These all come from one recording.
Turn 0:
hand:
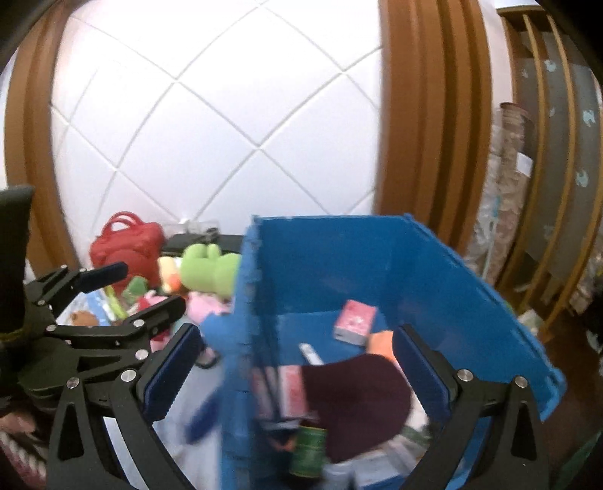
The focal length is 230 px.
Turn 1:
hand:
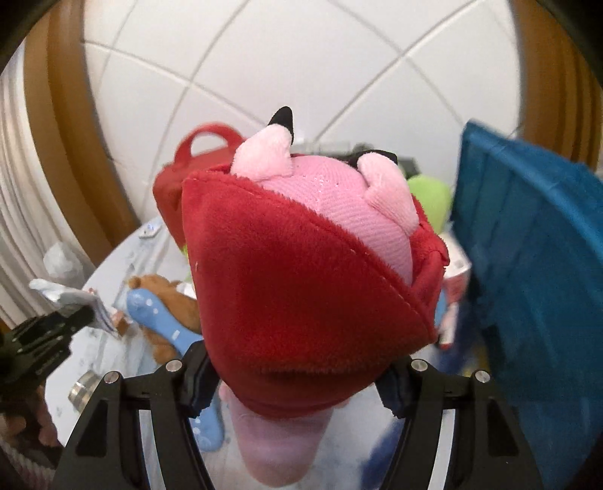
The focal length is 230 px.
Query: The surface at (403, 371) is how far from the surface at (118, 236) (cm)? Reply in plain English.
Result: Somewhere around 103.3 centimeters.
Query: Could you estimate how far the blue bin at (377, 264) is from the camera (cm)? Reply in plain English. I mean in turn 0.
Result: Its depth is about 62.2 centimeters.
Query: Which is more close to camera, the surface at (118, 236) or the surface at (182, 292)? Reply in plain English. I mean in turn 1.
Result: The surface at (182, 292) is closest.
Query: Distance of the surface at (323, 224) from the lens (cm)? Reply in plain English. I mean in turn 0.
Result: I'd estimate 55.3 centimeters.
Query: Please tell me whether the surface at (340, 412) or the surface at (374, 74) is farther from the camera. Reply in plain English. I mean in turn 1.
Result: The surface at (374, 74) sits farther back.
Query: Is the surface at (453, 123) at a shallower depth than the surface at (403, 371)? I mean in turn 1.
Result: no
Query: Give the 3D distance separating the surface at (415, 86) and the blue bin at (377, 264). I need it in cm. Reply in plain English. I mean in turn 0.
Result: Around 61.8 centimeters.
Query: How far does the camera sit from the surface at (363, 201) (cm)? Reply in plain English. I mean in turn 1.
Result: About 6.5 centimeters.
